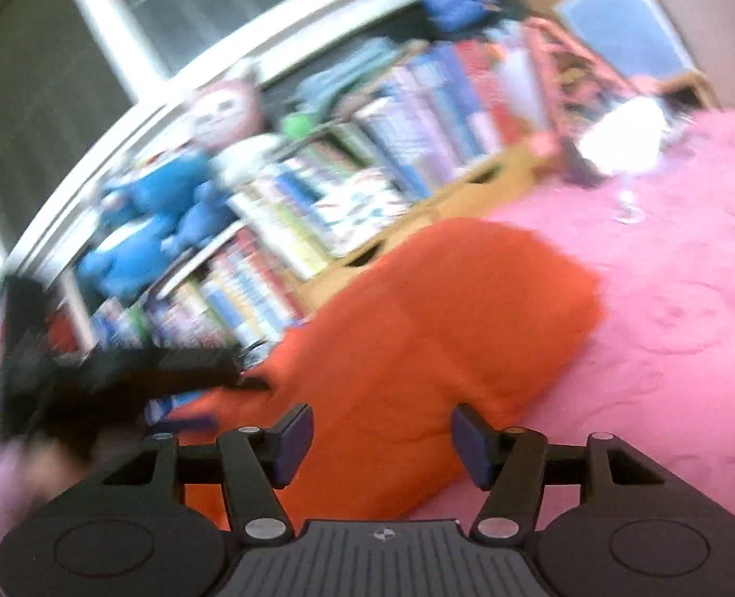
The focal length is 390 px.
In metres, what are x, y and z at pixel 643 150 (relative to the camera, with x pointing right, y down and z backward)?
(0.339, -0.191, -0.381)

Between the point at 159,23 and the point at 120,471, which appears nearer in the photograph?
the point at 120,471

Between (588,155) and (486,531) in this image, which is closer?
(486,531)

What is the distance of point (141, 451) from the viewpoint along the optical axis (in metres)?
0.075

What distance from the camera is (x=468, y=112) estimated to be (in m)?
0.626

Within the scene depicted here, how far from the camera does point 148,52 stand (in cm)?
67.8

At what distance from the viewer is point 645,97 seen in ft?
1.228

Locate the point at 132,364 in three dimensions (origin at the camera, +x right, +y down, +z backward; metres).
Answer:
(-0.104, 0.028, -0.151)

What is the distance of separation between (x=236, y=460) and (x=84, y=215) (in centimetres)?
94.2

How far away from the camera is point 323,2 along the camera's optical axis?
683 millimetres

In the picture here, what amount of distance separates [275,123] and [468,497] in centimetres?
74.4

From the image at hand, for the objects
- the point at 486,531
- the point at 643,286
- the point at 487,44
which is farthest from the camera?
the point at 487,44

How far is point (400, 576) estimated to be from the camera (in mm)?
44

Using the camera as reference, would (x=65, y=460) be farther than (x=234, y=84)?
No

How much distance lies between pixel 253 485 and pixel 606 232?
34.6 cm

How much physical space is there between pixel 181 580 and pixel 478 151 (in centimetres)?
70.4

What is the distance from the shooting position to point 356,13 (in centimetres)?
71.3

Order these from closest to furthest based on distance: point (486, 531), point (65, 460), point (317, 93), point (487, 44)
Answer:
point (486, 531) → point (65, 460) → point (487, 44) → point (317, 93)

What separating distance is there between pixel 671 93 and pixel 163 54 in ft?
3.520

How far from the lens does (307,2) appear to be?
68.1cm

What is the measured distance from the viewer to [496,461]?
87mm

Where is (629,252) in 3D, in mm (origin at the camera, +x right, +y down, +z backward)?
(195, -37, -250)

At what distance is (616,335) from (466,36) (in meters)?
0.642
